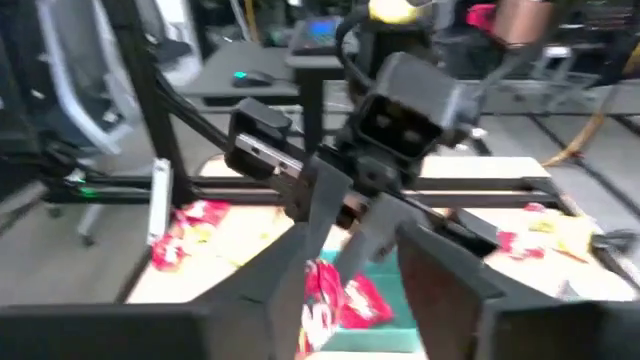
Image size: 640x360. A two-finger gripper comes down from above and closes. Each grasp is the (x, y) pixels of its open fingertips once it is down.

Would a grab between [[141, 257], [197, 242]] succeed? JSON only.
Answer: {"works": true}

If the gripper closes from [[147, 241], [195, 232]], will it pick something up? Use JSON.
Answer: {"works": false, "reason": "slips"}

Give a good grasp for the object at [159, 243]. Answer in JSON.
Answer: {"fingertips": [[148, 255], [190, 245]]}

